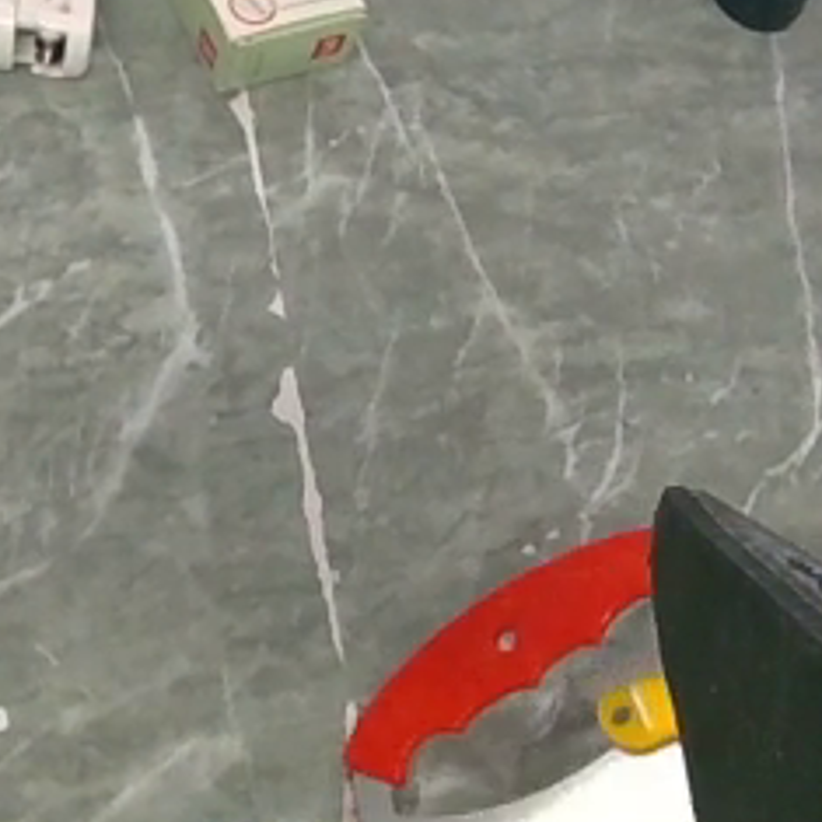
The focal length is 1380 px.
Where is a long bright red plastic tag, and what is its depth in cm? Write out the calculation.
Location: (564, 603)
Edges: (470, 610), (526, 687)
Span in the image = sqrt((526 - 470)^2 + (687 - 610)^2) = 95 px
Physical span: about 2.7 cm
Distance from the camera = focal length * physical span / span in the image = 1380 * 2.7 / 95 = 39.2 cm
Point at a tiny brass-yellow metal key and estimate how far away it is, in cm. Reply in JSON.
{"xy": [634, 711], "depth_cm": 36.9}
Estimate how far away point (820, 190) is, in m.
0.56
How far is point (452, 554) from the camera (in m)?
0.44
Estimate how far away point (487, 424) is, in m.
0.47
